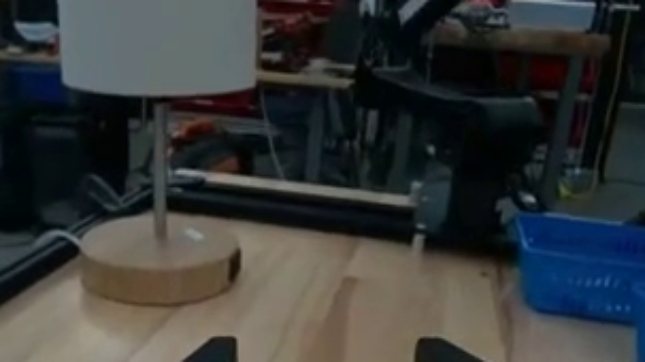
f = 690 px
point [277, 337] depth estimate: 510 mm.
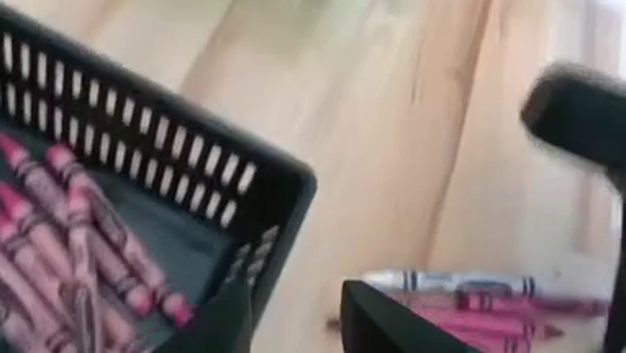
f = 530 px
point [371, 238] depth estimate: 242 mm.
